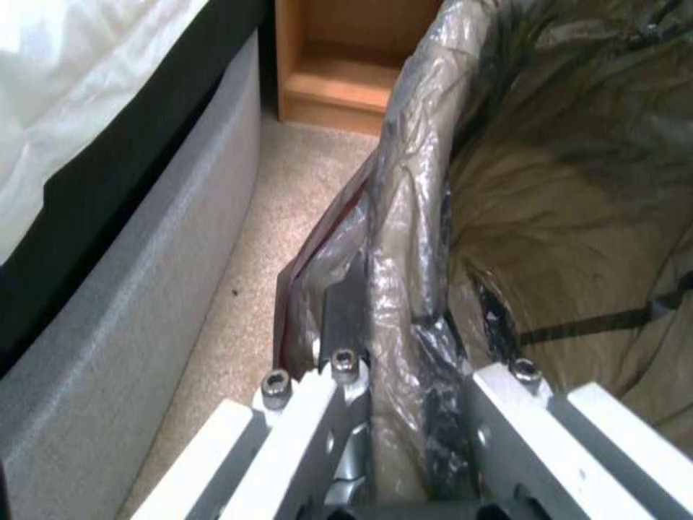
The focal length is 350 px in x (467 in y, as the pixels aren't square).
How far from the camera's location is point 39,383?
0.23 m

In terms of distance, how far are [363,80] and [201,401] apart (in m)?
0.72

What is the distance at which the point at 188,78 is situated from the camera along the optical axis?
335mm

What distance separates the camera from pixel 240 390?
52.3 cm

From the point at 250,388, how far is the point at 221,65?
0.34 meters

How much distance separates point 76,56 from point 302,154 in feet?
2.22

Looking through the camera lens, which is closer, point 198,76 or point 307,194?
point 198,76

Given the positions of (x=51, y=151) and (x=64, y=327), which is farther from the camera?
(x=64, y=327)

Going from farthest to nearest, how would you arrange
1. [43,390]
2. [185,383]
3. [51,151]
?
1. [185,383]
2. [43,390]
3. [51,151]

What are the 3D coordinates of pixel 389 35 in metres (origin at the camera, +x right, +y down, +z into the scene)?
(0.129, -0.511, 1.060)

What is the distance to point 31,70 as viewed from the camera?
0.16 metres

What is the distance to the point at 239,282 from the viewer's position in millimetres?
629

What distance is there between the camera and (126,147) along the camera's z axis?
26.4cm

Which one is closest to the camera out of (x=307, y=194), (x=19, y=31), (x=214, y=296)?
(x=19, y=31)

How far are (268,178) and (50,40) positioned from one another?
2.053 ft

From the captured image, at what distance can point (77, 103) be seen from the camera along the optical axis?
199mm

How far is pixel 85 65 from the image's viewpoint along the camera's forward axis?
199mm

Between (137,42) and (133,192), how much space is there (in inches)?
3.68

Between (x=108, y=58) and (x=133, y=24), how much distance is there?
29 millimetres

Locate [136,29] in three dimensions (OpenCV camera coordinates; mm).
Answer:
(-142, -117, 236)

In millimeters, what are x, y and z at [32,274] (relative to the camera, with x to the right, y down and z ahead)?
(-184, 5, 204)

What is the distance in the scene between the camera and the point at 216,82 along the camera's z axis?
1.392 ft
